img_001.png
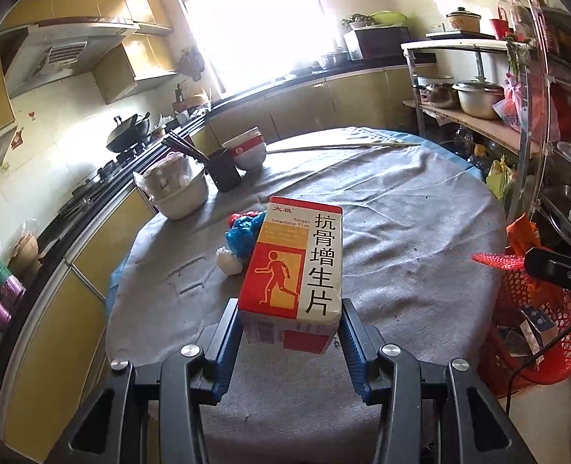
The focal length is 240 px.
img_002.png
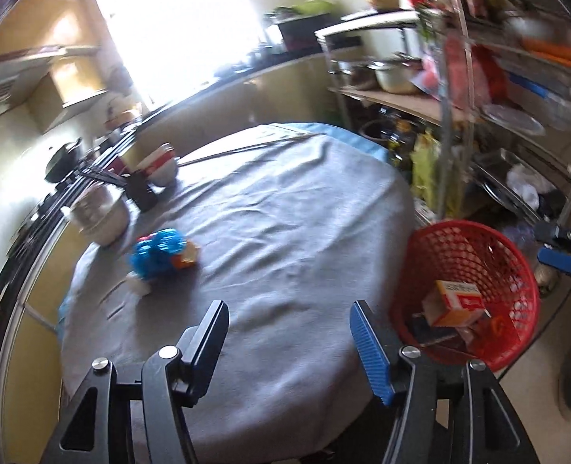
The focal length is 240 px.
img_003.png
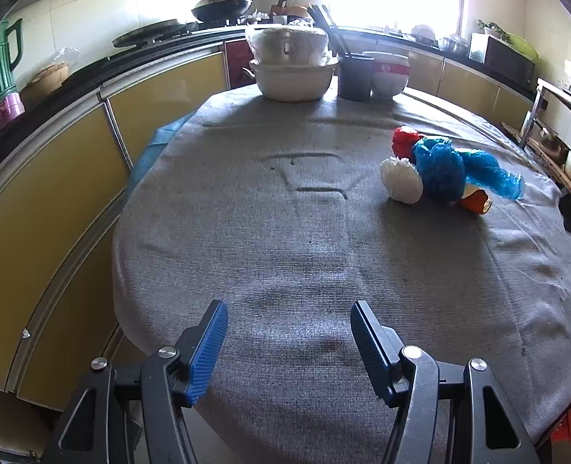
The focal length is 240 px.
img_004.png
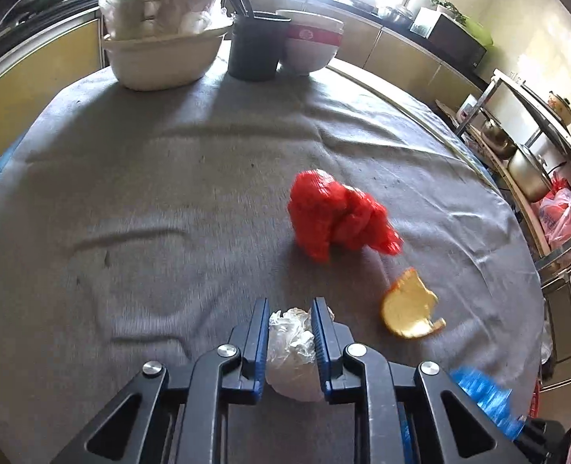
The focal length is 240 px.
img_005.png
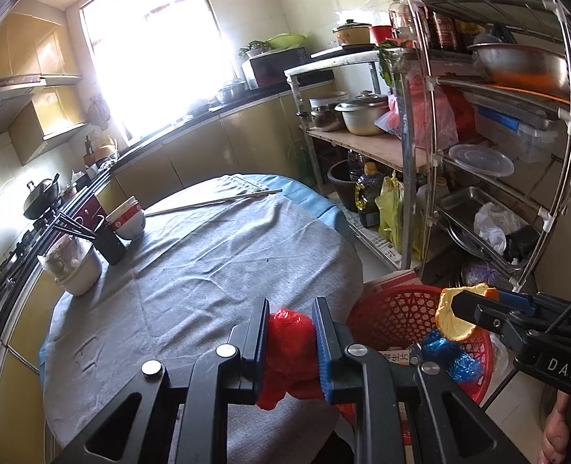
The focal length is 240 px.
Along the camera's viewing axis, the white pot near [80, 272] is 47.4 centimetres out.
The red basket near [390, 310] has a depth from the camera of 35.8 centimetres.
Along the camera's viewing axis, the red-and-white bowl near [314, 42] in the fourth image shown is 28.1 centimetres out.
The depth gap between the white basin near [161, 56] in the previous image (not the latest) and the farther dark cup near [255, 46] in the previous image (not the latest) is 6.5 centimetres.
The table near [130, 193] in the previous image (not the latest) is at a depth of 15.9 centimetres.
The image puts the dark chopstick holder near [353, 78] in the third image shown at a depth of 42.3 centimetres.
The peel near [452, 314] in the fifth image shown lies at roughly 13.6 centimetres from the camera.
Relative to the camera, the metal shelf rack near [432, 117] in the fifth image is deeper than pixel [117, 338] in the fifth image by 7.4 centimetres.
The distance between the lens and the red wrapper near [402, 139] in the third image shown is 25.5 centimetres.
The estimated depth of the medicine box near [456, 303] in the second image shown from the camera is 24.3 centimetres.
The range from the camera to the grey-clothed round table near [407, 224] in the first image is 33.0 centimetres.
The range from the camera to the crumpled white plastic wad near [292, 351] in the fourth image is 10.0 centimetres.
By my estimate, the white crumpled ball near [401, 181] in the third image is 21.3 centimetres from the camera.
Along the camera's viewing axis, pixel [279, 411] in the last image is 20.9 centimetres out.
